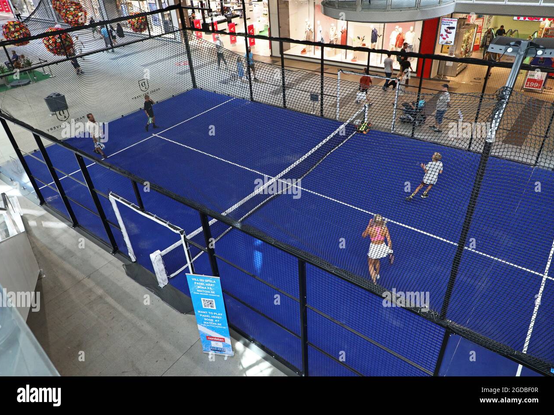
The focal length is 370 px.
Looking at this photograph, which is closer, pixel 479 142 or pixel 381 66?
pixel 479 142

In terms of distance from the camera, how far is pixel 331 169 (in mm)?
9388

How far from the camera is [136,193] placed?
5.53 m

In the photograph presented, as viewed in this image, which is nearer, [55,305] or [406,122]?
[55,305]

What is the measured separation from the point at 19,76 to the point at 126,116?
25.4ft

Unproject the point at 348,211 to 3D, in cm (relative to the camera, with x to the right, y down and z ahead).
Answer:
(152, 8, 789)

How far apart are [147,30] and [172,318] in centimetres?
1427

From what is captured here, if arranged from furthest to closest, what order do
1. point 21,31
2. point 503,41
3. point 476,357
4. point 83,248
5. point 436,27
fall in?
point 436,27
point 21,31
point 83,248
point 476,357
point 503,41

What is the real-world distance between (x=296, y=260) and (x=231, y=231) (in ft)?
5.11

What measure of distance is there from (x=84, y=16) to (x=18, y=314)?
11.1 meters

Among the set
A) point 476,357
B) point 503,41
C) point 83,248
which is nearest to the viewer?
point 503,41

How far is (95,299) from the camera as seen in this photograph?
6240mm

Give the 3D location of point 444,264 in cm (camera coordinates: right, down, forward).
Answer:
(293, 99, 653)

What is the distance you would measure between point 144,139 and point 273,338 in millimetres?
8375

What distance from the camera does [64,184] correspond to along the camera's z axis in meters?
9.45

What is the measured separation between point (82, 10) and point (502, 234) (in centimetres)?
1157

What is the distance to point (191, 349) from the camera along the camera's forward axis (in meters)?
5.34

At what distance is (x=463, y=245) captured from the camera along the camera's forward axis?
330 cm

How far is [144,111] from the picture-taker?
13.6m

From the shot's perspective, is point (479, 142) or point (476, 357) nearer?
point (476, 357)

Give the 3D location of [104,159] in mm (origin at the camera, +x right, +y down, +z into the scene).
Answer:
(-4822, -1342, 10423)

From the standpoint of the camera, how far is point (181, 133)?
1175 centimetres

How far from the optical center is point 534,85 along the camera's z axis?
12953mm
